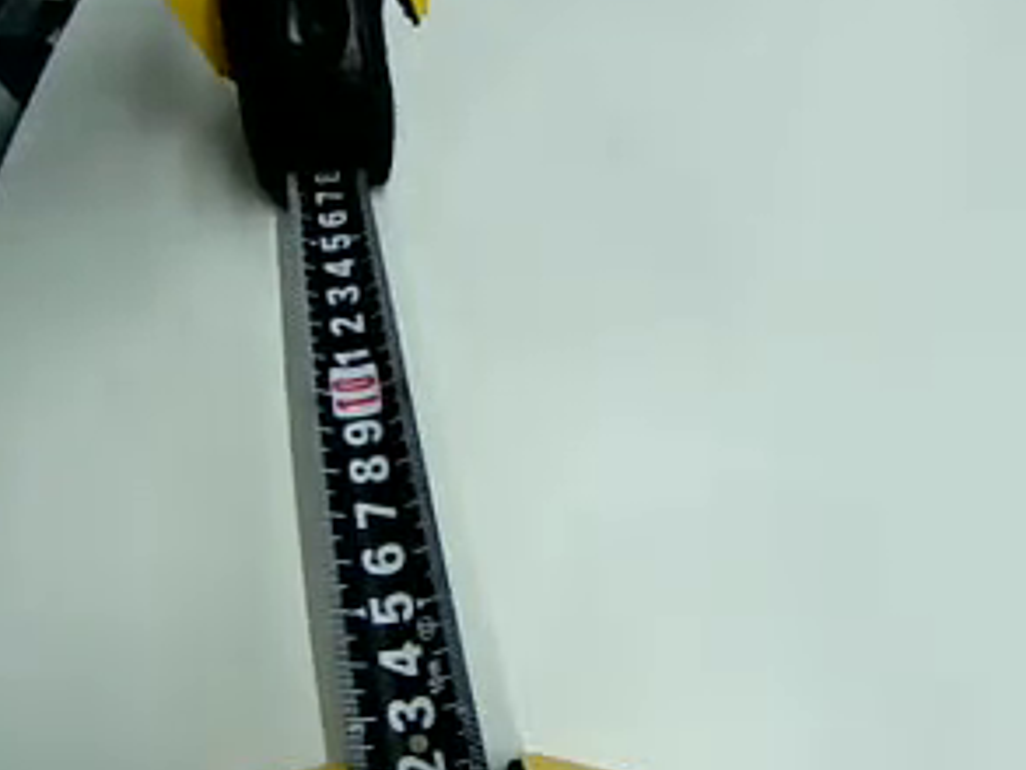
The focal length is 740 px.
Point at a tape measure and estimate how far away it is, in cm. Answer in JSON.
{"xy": [386, 645], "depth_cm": 13.2}
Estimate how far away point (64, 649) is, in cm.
14.0
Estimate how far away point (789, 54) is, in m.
0.28
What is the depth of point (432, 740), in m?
0.12
